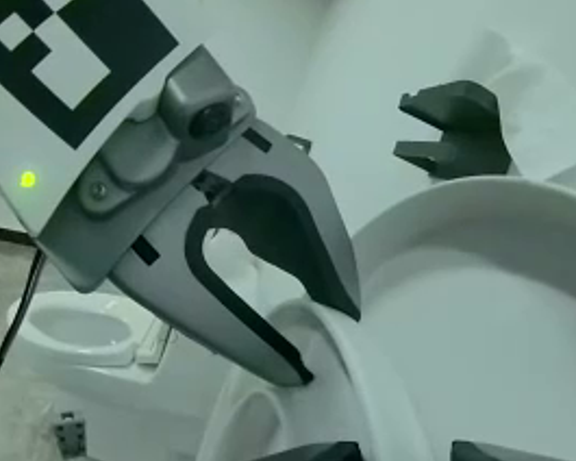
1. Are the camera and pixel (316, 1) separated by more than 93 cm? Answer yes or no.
Yes.
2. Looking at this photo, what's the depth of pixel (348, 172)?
88.4 cm.
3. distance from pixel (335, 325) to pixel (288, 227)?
5.9 cm.
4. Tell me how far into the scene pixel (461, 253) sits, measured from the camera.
16.8 cm.
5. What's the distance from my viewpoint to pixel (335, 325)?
14.5 cm.
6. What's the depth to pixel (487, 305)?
14.1 cm.
